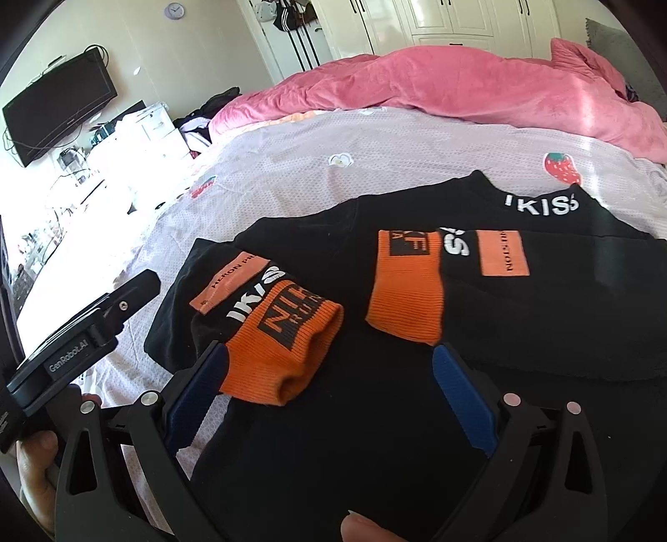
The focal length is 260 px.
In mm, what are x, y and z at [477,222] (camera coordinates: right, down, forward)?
(128, -46, 195)

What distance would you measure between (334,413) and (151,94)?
2292 mm

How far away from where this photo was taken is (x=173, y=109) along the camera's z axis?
145.8 centimetres

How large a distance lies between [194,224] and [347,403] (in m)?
0.337

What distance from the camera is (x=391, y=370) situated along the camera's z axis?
0.140 metres

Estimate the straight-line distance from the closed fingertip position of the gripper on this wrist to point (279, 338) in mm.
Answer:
38

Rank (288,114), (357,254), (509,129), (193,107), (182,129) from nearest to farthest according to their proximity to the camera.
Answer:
(357,254) → (509,129) → (288,114) → (182,129) → (193,107)

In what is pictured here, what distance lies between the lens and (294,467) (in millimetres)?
113

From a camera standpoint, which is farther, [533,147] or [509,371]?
[533,147]

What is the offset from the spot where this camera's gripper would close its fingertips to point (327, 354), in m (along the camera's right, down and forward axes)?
(-0.003, 0.014, 0.026)

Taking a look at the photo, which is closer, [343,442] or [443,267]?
[343,442]

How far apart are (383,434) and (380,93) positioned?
1.930ft

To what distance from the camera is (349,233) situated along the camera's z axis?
0.737 feet

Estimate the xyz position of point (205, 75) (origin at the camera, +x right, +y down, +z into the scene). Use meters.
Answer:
(-1.194, -1.888, 1.659)

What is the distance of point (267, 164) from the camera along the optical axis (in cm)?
38.9

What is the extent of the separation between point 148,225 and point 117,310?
0.446 m

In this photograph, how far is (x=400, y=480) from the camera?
9.7cm

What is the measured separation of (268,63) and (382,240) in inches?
141.09

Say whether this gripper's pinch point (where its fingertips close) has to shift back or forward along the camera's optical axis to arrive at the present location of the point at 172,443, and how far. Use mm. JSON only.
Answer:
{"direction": "back", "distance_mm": 76}

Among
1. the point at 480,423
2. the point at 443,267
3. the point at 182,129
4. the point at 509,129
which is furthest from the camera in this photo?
the point at 182,129

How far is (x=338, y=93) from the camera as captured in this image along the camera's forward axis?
19.72 inches

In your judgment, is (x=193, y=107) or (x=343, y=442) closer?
(x=343, y=442)

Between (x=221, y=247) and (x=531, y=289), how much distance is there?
275 mm

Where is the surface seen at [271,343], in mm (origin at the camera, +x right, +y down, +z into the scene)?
(-36, 42, 149)

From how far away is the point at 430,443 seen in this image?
107 mm

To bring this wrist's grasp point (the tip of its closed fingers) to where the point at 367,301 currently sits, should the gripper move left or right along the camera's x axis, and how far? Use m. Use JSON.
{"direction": "right", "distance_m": 0.024}

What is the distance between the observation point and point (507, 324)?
0.421 ft
